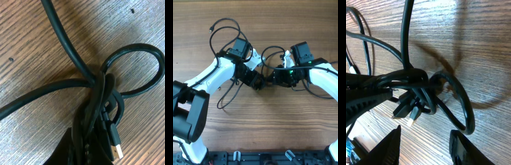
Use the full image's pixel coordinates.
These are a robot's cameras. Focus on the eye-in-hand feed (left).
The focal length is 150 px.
> Tell me the distance from the viewpoint to the USB plug near column 116, row 150. Answer in mm. Just the number.
118
> Tell me the distance from the viewpoint to the spot at column 146, row 124. Answer in mm. Just the number.
155
> Tell me the distance from the viewpoint to the spot at column 75, row 74. Answer in mm. Just the number.
125
